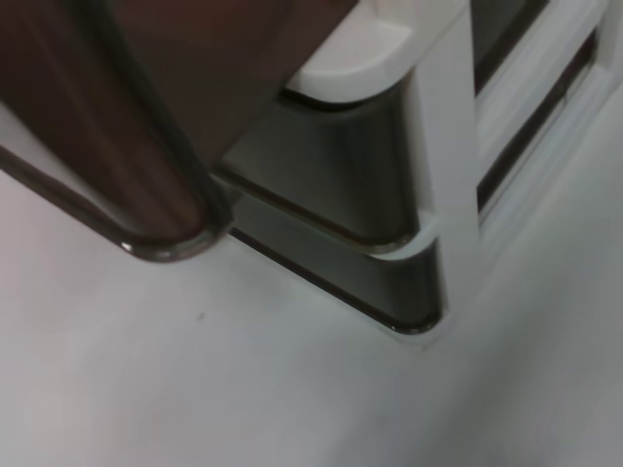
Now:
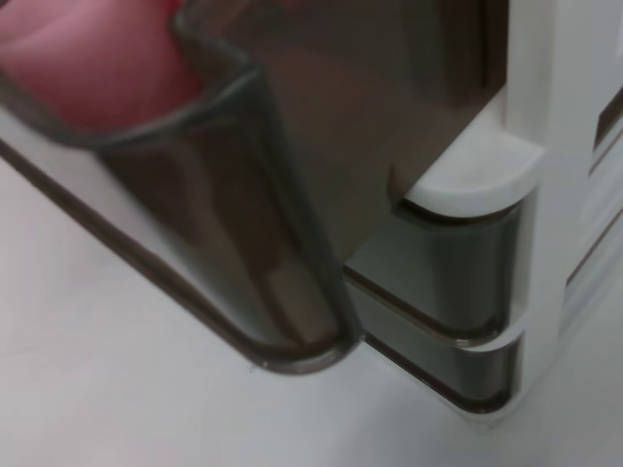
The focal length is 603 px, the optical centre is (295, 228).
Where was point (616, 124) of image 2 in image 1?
[516, 41]
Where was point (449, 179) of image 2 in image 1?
[328, 62]
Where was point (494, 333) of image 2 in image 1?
[406, 237]
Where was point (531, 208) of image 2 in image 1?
[413, 94]
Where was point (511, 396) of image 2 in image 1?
[441, 316]
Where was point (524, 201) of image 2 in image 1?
[404, 86]
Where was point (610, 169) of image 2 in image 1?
[511, 83]
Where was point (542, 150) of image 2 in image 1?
[410, 30]
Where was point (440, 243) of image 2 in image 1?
[333, 135]
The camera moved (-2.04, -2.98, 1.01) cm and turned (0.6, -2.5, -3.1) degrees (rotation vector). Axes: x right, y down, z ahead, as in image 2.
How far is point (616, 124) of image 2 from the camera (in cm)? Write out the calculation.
In image 1: (516, 41)
Lens distortion: small
Corrected for the turn = (516, 41) rotated by (-0.6, 2.5, 3.1) degrees = (555, 58)
Shift in y = 58 − 124 = -66 px
Pixels from centre = 58 − 228 = -170 px
Depth = (focal length × move down − pixels from centre × move ahead) / shift = (603 × (-2.98) − (-170) × 1.01) / (-66) = (-1796.94 − (-171.7)) / (-66) = -1625.24 / (-66) = 24.6 cm
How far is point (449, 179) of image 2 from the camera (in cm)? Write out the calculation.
In image 1: (328, 62)
Lens distortion: small
Corrected for the turn = (328, 62) rotated by (-0.6, 2.5, 3.1) degrees = (363, 71)
Shift in y = 71 − 179 = -108 px
Pixels from centre = 71 − 228 = -157 px
Depth = (focal length × move down − pixels from centre × move ahead) / shift = (603 × (-2.98) − (-157) × 1.01) / (-108) = (-1796.94 − (-158.57)) / (-108) = -1638.37 / (-108) = 15.2 cm
